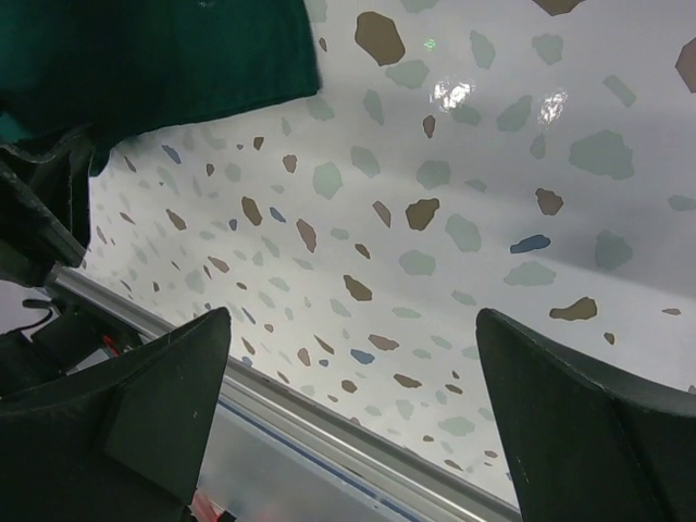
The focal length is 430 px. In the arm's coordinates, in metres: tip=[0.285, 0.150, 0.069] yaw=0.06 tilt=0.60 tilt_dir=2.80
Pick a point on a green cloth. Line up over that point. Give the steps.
Green cloth: at (124, 67)
Where the gripper would land: (428, 236)
Offset right in the image ≈ -0.172 m
Offset up in the image ≈ 0.053 m
Image right, in the arm's axes = (cos(yaw), sin(yaw)) = (cos(0.06), sin(0.06)) = (0.998, 0.060)
Image up, in the arm's axes = (-sin(yaw), cos(yaw)) = (-0.060, 0.998)
Move = offset right · image right + offset up · image up = -0.172 · (0.998, 0.060) + 0.053 · (-0.060, 0.998) = (-0.175, 0.043) m
Target = tip + move = (0.285, 0.150) + (-0.175, 0.043) = (0.110, 0.193) m
Length of the move = √((-0.175)² + 0.043²) = 0.180 m
Lined up before the move (within 0.02 m)? 0.180 ≥ 0.02, so no
